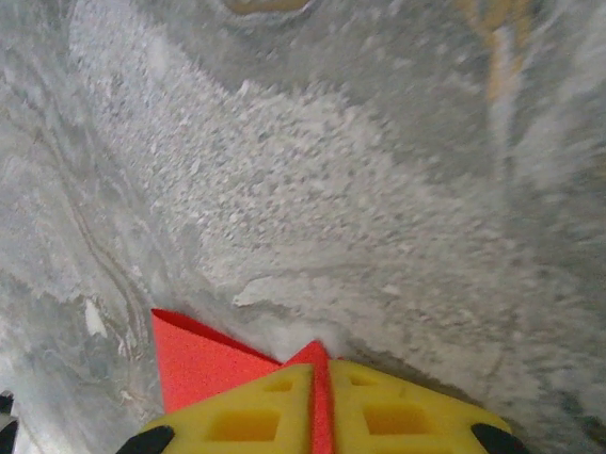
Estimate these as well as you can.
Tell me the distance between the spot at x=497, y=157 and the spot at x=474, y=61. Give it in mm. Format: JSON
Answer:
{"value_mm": 16}
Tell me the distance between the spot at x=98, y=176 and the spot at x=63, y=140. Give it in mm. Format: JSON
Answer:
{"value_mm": 35}
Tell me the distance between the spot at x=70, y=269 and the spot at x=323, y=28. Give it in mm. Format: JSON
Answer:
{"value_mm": 176}
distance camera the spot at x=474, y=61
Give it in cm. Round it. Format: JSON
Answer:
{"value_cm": 6}
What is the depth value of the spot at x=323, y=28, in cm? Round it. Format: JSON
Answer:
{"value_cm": 8}
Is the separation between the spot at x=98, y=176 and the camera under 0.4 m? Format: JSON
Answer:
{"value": true}
